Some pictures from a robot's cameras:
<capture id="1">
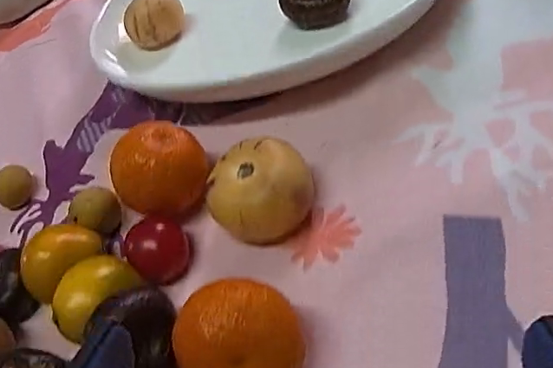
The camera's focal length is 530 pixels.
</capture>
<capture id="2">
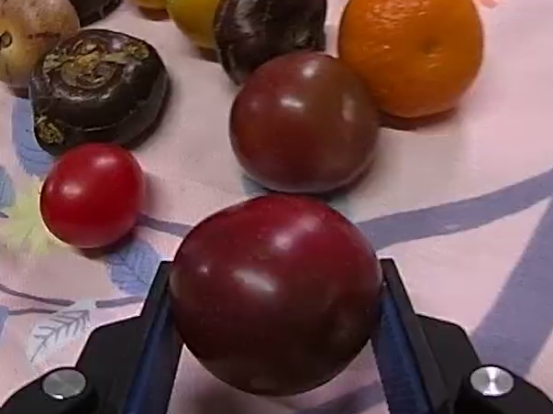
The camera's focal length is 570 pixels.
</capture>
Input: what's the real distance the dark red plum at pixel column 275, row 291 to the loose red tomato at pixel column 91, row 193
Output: That's roughly 0.073 m.
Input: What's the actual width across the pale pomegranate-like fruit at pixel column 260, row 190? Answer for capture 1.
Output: Something like 0.045 m.
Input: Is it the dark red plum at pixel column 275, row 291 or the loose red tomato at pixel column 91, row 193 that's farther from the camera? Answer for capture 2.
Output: The loose red tomato, I'd say.
